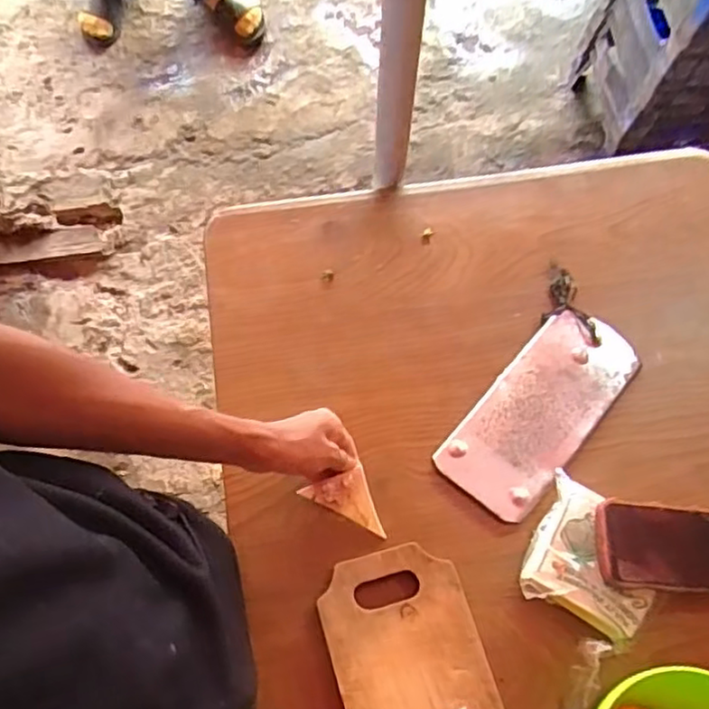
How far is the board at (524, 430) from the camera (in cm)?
67.1
